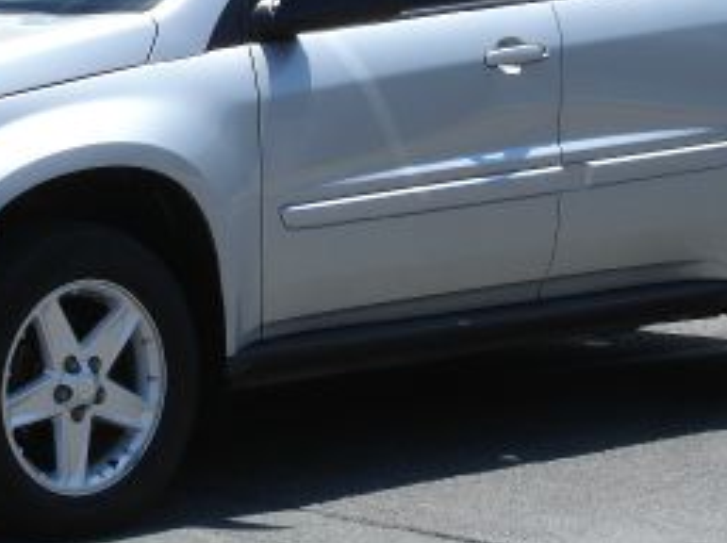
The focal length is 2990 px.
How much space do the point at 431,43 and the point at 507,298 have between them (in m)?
0.76

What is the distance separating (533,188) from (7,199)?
5.55ft

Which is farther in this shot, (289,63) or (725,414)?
(725,414)

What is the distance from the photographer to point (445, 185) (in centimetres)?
784

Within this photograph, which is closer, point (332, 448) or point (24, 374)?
point (24, 374)

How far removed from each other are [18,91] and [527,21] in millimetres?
1637

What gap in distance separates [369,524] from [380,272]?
0.66 m

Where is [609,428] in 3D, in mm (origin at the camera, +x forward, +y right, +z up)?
(8843, 720, -459)

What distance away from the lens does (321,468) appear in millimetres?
8256

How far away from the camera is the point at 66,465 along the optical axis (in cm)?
718

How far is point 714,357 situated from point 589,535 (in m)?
2.74

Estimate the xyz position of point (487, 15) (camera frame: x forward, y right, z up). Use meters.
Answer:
(8.01, 0.33, 0.69)

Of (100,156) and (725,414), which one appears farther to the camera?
(725,414)

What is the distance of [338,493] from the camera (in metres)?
7.92

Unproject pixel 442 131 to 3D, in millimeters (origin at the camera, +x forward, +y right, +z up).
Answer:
(7838, 207, 367)

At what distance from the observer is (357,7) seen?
7.52 m

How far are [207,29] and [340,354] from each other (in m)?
0.92

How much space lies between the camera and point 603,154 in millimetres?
8234

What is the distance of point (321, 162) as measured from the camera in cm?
757

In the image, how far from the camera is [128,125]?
7.16 meters

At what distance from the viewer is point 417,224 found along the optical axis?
7785 millimetres
